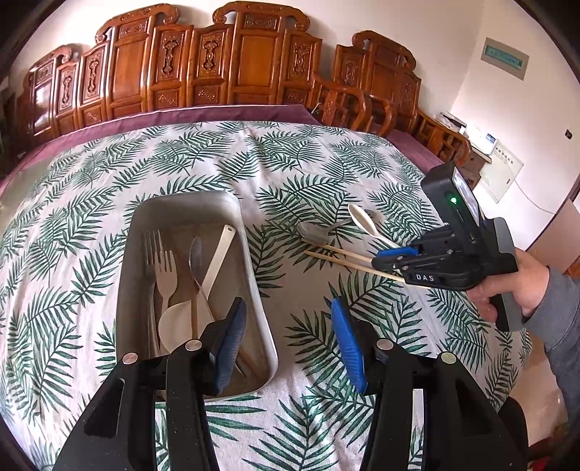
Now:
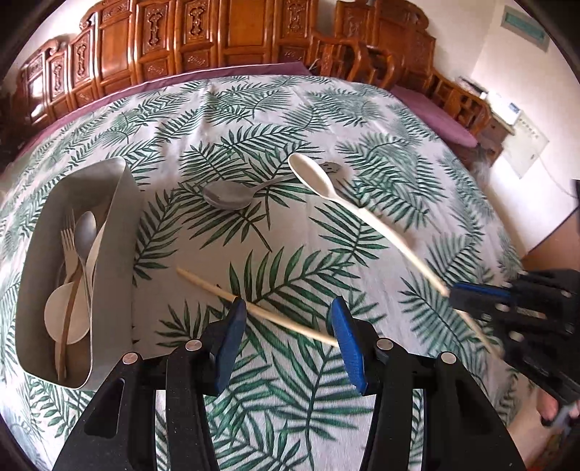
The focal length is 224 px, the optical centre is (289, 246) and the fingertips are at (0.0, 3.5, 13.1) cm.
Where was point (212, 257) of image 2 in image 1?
[314, 279]
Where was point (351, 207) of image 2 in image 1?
[389, 242]
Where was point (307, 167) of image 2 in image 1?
[359, 214]
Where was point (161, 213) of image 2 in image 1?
[259, 244]
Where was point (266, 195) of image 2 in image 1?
[336, 234]
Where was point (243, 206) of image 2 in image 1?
[326, 242]
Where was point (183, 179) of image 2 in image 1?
[268, 217]
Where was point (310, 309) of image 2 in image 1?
[382, 308]
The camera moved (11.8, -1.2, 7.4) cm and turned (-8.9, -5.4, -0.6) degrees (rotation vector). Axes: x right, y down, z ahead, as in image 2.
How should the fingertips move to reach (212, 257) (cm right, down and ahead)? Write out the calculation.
Same point in image 1: (314, 279)
Lens distortion: small
Corrected for the turn = (314, 279) rotated by (8.9, 5.4, 0.6) degrees = (335, 245)
Disparity in x = 335 - 212 = 123 px
Pixels from centre = 335 - 289 = 46 px
Depth = (focal length × move right - pixels from centre × move ahead) / disparity = (224 × 11.8 - 46 × 7.4) / 123 = (2643.2 - 340.4) / 123 = 2302.8 / 123 = 18.7 cm
Right of the camera ≈ -6.7 cm
Down from the camera ≈ 1.0 cm
Offset = (right, down, depth) - fingertips = (-6.7, 1.0, 18.7) - (0.0, 3.5, 13.1) = (-6.7, -2.5, 5.6) cm
Between the fingers? no
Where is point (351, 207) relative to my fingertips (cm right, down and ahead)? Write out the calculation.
Same point in image 1: (389, 242)
Lens distortion: too large to triangulate
Estimated depth ≈ 21.7 cm
Right of the camera ≈ 6.2 cm
Down from the camera ≈ -3.9 cm
Offset = (right, down, depth) - fingertips = (6.2, -3.9, 21.7) - (0.0, 3.5, 13.1) = (6.2, -7.4, 8.6) cm
Between the fingers? no
